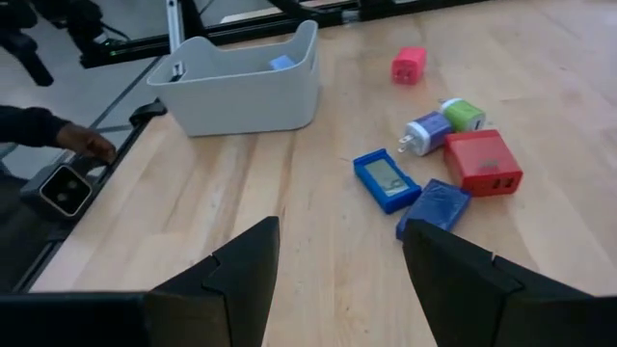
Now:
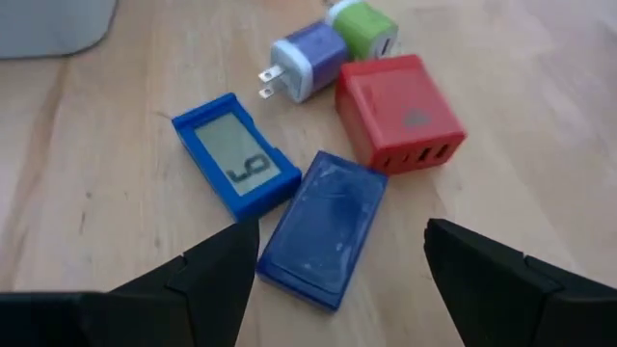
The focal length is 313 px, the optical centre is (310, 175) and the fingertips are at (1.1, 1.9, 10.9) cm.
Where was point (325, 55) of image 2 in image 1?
[438, 129]
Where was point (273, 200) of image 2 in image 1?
[406, 200]
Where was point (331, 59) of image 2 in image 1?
[441, 132]
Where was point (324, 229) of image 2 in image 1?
[432, 213]
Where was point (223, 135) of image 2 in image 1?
[379, 169]
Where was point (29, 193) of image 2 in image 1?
[283, 194]
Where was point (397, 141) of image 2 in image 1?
[478, 174]
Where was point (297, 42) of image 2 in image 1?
[421, 123]
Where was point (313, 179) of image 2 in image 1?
[427, 191]
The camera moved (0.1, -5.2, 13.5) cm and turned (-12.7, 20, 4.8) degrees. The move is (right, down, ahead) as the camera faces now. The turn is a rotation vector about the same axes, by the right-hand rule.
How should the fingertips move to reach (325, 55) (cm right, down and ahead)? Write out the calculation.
In image 1: (438, 129)
Lens distortion: small
Corrected for the turn = (438, 129) rotated by (12.7, -20, -4.8) degrees = (319, 54)
Parallax in x = 319 - 325 = -6 px, too small to triangulate
Depth by eye: about 16.4 cm
Right of the camera = (x - centre x) * depth / focal length = (325 - 310) * 16.4 / 313 = 0.8 cm
Down from the camera = (y - centre y) * depth / focal length = (55 - 175) * 16.4 / 313 = -6.3 cm
Offset = (right, down, depth) - fingertips = (0.8, -6.3, 16.4) - (1.1, 1.9, 10.9) = (-0.3, -8.2, 5.5) cm
Between the fingers? no
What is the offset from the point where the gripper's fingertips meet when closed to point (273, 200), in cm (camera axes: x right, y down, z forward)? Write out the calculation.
In image 1: (406, 200)
Lens distortion: small
Corrected for the turn = (406, 200) rotated by (12.7, -20, -4.8) degrees = (293, 127)
Parallax in y = 127 - 200 = -73 px
Pixels from centre = 127 - 175 = -48 px
Depth = (focal length * move down - pixels from centre * move ahead) / parallax = (313 * (-5.2) - (-48) * 13.5) / (-73) = (-1627.6 - (-648)) / (-73) = -979.6 / (-73) = 13.4 cm
Right of the camera = (x - centre x) * depth / focal length = (273 - 310) * 13.4 / 313 = -1.6 cm
Down from the camera = (y - centre y) * depth / focal length = (200 - 175) * 13.4 / 313 = 1.1 cm
Offset = (right, down, depth) - fingertips = (-1.6, 1.1, 13.4) - (1.1, 1.9, 10.9) = (-2.7, -0.8, 2.5) cm
Between the fingers? no
